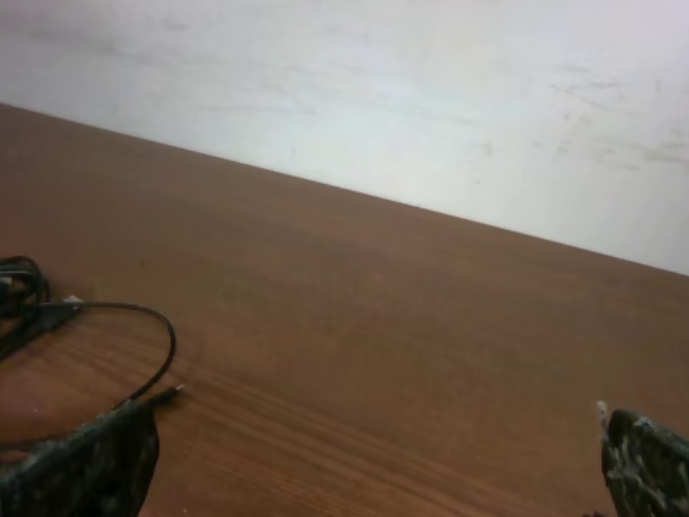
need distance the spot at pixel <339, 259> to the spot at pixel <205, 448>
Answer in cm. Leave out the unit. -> 25.0
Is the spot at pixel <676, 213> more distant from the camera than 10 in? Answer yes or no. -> Yes
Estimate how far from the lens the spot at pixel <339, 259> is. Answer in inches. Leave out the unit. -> 19.4
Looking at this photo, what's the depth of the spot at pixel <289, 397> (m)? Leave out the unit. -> 0.324
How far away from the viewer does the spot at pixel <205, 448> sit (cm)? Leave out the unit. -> 28.5
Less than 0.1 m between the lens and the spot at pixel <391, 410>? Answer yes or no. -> No
